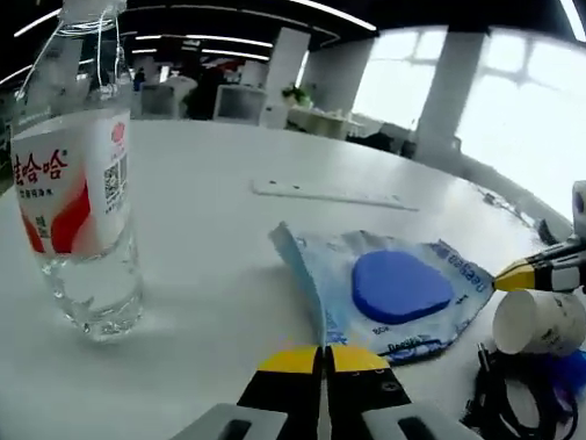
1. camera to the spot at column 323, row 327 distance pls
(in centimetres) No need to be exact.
13 cm
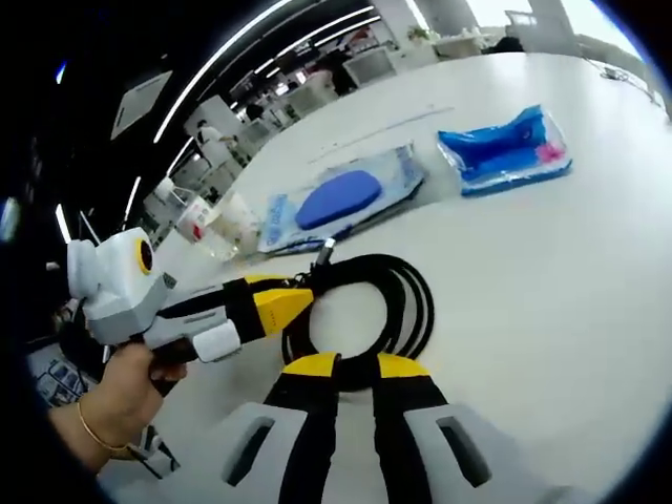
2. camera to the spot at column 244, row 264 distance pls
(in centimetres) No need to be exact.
30 cm
